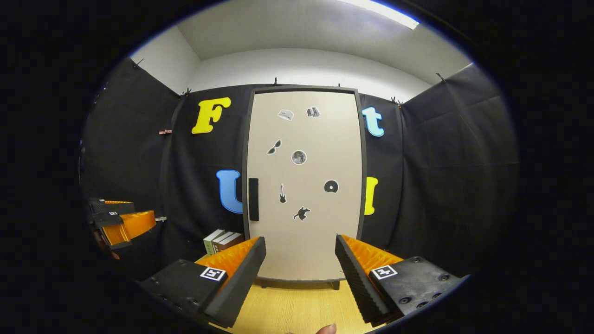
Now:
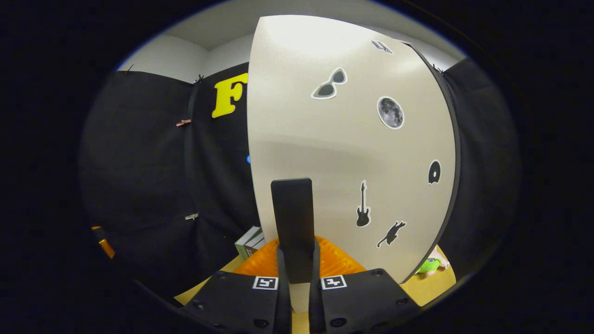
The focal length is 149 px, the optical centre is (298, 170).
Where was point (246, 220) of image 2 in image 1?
[209, 226]
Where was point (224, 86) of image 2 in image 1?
[207, 106]
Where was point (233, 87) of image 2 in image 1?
[214, 109]
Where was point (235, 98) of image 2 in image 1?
[214, 120]
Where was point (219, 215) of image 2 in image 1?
[185, 219]
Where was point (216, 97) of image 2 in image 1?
[198, 114]
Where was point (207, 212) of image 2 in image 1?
[174, 217]
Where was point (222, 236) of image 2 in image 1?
[187, 240]
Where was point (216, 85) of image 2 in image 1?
[200, 103]
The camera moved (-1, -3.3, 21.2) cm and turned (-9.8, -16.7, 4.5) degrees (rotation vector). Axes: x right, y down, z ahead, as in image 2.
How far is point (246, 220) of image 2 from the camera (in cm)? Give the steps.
Same point in image 1: (209, 226)
Lens distortion: too large to triangulate
Depth ≈ 77.3 cm
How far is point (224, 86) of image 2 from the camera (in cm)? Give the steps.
Same point in image 1: (207, 106)
Lens distortion: too large to triangulate
Depth ≈ 66.9 cm
